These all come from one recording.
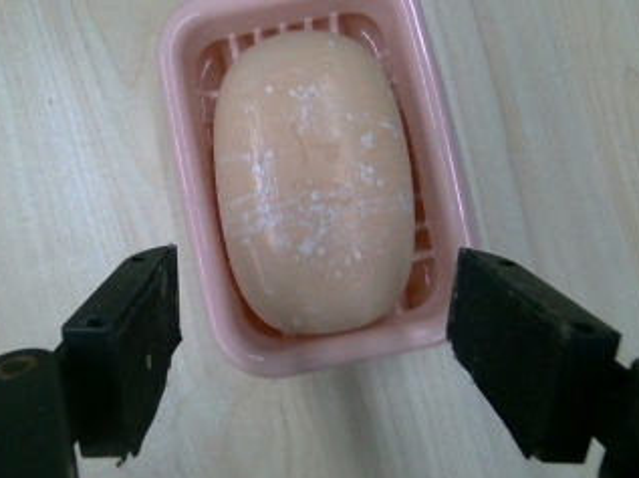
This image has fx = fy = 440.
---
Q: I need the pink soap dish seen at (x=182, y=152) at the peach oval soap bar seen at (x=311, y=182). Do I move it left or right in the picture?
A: right
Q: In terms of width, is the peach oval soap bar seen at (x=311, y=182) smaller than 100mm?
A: yes
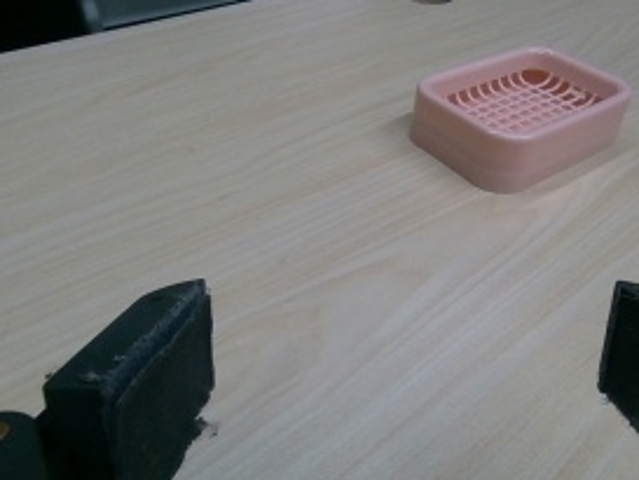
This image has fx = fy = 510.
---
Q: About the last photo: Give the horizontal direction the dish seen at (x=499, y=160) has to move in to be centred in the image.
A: left
